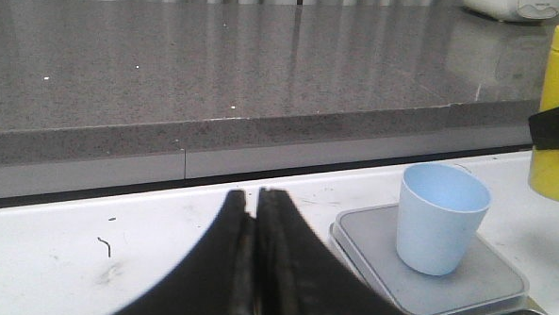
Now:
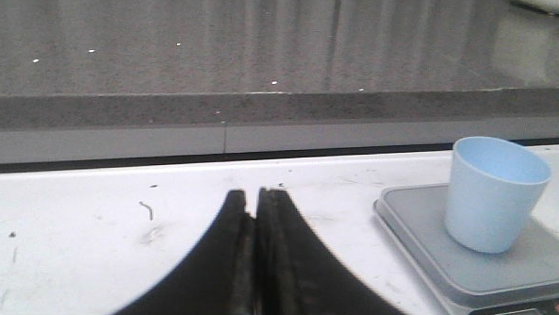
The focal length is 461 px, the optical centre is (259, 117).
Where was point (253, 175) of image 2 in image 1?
[212, 201]
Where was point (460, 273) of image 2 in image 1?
[409, 297]
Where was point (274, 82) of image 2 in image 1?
[234, 106]
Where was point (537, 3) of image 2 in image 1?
[489, 9]
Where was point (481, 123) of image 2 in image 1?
[433, 137]
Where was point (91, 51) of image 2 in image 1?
[47, 78]
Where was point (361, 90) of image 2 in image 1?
[318, 111]
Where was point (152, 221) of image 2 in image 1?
[110, 258]
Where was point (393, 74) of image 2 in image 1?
[349, 92]
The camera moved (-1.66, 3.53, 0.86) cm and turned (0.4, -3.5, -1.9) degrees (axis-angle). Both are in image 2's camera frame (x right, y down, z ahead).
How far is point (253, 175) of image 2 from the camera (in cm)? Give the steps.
In image 1: (212, 201)
Lens distortion: small
With the camera's turn undone = (212, 201) rotated by (-0.4, 3.5, 1.9) degrees = (237, 203)
Parallax in y = 203 - 175 = 28 px
Pixels from centre = 203 - 117 = 86 px
Depth = (focal length × move down - pixels from centre × move ahead) / parallax = (461 × 3.53 - 86 × 0.86) / 28 = (1627.33 - 73.96) / 28 = 1553.37 / 28 = 55.5 cm
